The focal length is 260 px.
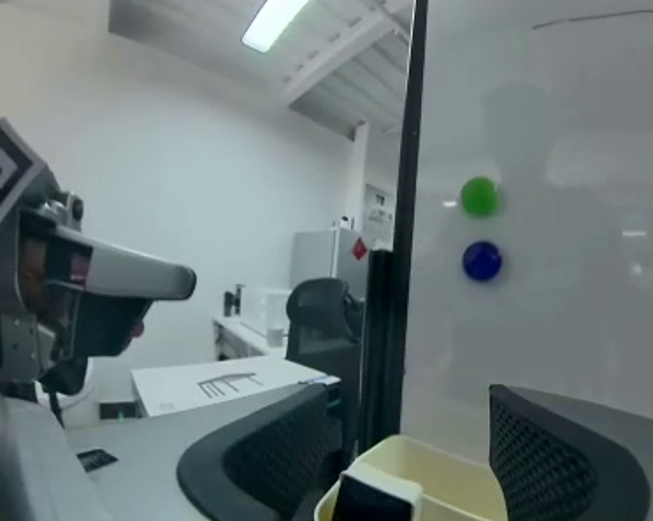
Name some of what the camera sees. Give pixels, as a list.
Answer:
- eraser (374, 520)

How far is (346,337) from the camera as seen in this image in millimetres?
751

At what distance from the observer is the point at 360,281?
2312 mm

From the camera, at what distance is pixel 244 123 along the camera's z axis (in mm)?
2433

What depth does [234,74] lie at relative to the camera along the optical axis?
2345mm

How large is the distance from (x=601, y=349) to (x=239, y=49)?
9.722ft

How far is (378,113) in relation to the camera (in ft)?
9.214

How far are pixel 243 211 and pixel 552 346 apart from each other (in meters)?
2.536

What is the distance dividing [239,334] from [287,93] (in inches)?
87.61

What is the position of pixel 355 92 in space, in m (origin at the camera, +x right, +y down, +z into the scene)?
(0.214, -1.766, 2.526)

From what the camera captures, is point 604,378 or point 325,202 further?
point 325,202

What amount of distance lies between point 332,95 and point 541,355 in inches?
122.69

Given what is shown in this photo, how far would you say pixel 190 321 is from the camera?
217.9cm

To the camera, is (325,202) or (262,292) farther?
(325,202)

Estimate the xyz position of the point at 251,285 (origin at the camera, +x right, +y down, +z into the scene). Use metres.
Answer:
(-0.671, 0.218, 2.466)

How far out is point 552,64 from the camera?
0.132 metres

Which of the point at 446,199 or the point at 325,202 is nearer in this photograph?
the point at 446,199

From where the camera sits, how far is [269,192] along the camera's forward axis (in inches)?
101.20
